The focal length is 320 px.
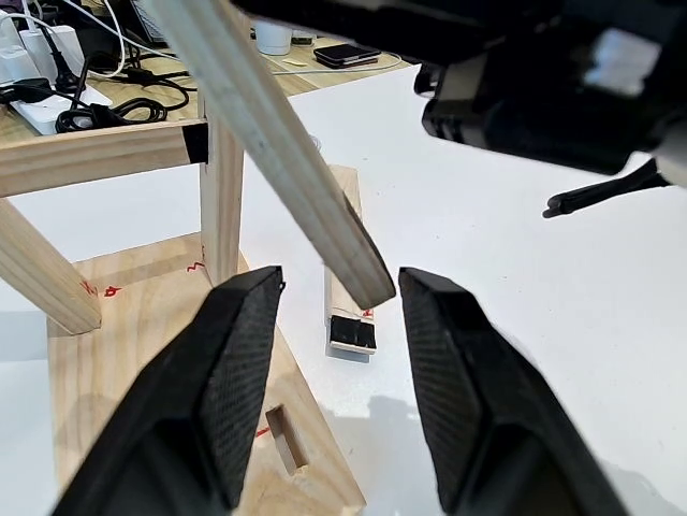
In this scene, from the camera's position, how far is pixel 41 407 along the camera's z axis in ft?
0.66

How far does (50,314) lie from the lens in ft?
0.65

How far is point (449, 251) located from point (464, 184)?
139 millimetres

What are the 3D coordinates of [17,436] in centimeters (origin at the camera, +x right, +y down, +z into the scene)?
(-19.3, 10.1, 19.0)

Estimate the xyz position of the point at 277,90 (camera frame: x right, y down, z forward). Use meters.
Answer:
(-0.014, -0.040, 0.074)

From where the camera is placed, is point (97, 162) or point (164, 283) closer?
point (97, 162)

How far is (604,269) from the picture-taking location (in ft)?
1.18

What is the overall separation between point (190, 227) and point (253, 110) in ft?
0.92

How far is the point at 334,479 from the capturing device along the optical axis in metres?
0.17

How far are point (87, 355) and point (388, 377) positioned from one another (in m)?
0.20

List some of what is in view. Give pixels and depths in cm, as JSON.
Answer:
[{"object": "crossbar", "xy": [98, 156], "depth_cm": 17.3}]

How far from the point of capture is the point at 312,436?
190 mm

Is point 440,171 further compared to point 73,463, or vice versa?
point 440,171

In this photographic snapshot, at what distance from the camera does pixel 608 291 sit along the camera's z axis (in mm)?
337

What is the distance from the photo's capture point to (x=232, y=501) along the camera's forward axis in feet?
0.22

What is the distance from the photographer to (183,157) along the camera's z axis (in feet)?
0.64

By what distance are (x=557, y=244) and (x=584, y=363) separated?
15.5cm
